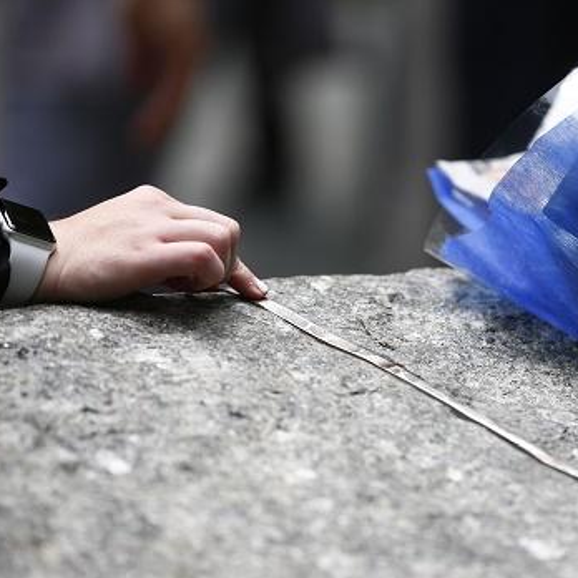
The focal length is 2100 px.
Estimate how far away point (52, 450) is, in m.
1.037
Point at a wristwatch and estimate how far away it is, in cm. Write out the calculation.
Pixel: (24, 249)
Opposite edges: (22, 205), (25, 303)
Size in pixels = sqrt((25 - 22)^2 + (303 - 205)^2) = 98 px
True size ≈ 5.5 cm
Depth = focal length * true size / size in pixels = 2100 * 5.5 / 98 = 117.9 cm
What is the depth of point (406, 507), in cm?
104.4
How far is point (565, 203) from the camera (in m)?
1.219
